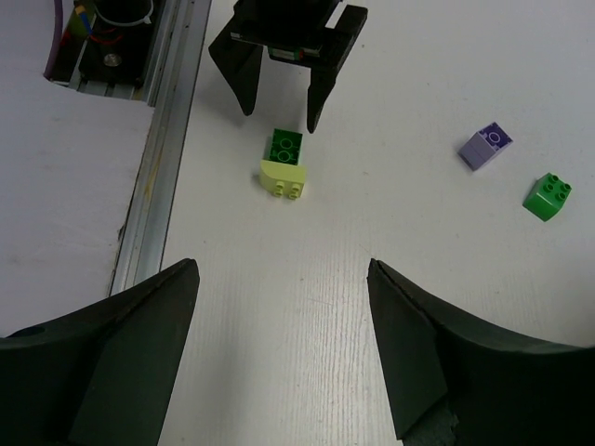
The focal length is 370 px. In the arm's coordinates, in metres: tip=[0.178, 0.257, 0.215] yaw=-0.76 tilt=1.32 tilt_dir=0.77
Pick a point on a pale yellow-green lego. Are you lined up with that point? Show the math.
Pale yellow-green lego: at (282, 178)
Where the gripper would land if lowered straight down: (255, 336)
Offset right in the image ≈ 0.016 m
Offset up in the image ≈ 0.147 m
Image right, in the arm's axes = (cos(yaw), sin(yaw)) = (cos(-0.76), sin(-0.76)) = (0.725, -0.689)
Image up, in the arm's axes = (-sin(yaw), cos(yaw)) = (0.689, 0.725)
Move = offset right × image right + offset up × image up = 0.016 × (0.725, -0.689) + 0.147 × (0.689, 0.725) = (0.113, 0.096) m
Target = tip + move = (0.178, 0.257) + (0.113, 0.096) = (0.291, 0.353) m
Distance to move = √(0.113² + 0.096²) = 0.148 m
Lined up (within 0.02 m)? 0.148 ≥ 0.02, so no
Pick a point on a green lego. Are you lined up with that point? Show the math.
Green lego: at (546, 199)
Where the gripper would land if lowered straight down: (255, 336)
Offset right in the image ≈ 0.318 m
Offset up in the image ≈ 0.156 m
Image right, in the arm's axes = (cos(yaw), sin(yaw)) = (cos(-0.76), sin(-0.76)) = (0.725, -0.689)
Image up, in the arm's axes = (-sin(yaw), cos(yaw)) = (0.689, 0.725)
Move = offset right × image right + offset up × image up = 0.318 × (0.725, -0.689) + 0.156 × (0.689, 0.725) = (0.338, -0.106) m
Target = tip + move = (0.178, 0.257) + (0.338, -0.106) = (0.516, 0.151) m
Distance to move = √(0.338² + (-0.106)²) = 0.354 m
Lined up (within 0.02 m)? 0.354 ≥ 0.02, so no
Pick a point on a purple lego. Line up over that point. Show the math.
Purple lego: at (490, 139)
Where the gripper would land if lowered straight down: (255, 336)
Offset right in the image ≈ 0.245 m
Offset up in the image ≈ 0.212 m
Image right, in the arm's axes = (cos(yaw), sin(yaw)) = (cos(-0.76), sin(-0.76)) = (0.725, -0.689)
Image up, in the arm's axes = (-sin(yaw), cos(yaw)) = (0.689, 0.725)
Move = offset right × image right + offset up × image up = 0.245 × (0.725, -0.689) + 0.212 × (0.689, 0.725) = (0.324, -0.015) m
Target = tip + move = (0.178, 0.257) + (0.324, -0.015) = (0.502, 0.242) m
Distance to move = √(0.324² + (-0.015)²) = 0.324 m
Lined up before the move (within 0.02 m)? 0.324 ≥ 0.02, so no
